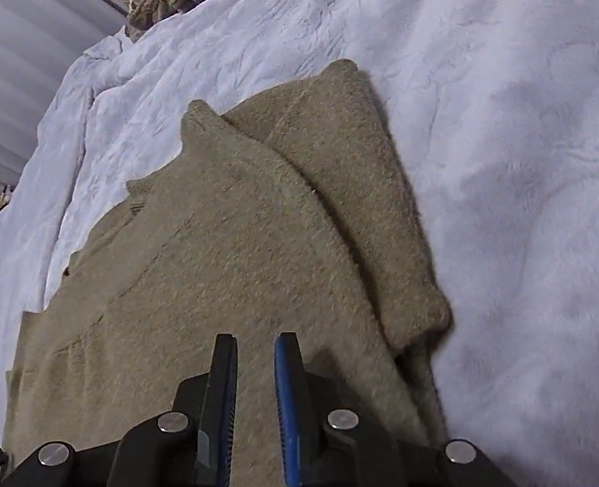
(1) Is the point at [502, 392] more than 20 cm from where the picture was taken? Reply YES or NO.
Solution: NO.
(2) Taking the point at [251, 450] as the reference, how far behind it is the point at [416, 36] in depth (cm)?
Solution: 3.9 cm.
(3) Of the point at [408, 331] and the point at [11, 127], which lies nearer to the camera?
Solution: The point at [408, 331].
(4) Is the separation between the point at [479, 454] and the camera under 14 cm? Reply YES or NO.
Solution: YES.
(5) distance camera the point at [129, 126]
Use cm.
Solution: 37.1 cm.
